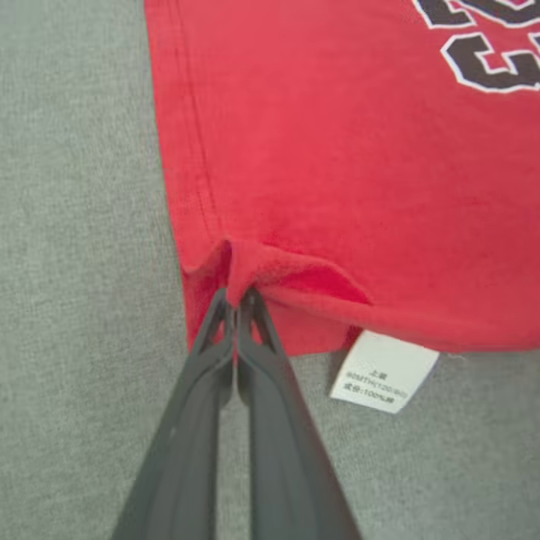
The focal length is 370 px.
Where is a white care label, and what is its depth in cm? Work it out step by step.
Pixel: (383, 371)
Opposite edges: (342, 362), (421, 385)
Size in pixels = sqrt((421 - 342)^2 + (385 - 362)^2) = 82 px
True size ≈ 3.0 cm
Depth = focal length * true size / size in pixels = 370 * 3.0 / 82 = 13.5 cm
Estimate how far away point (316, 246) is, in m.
0.141
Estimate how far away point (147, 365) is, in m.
0.130
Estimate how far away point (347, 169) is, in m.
0.155
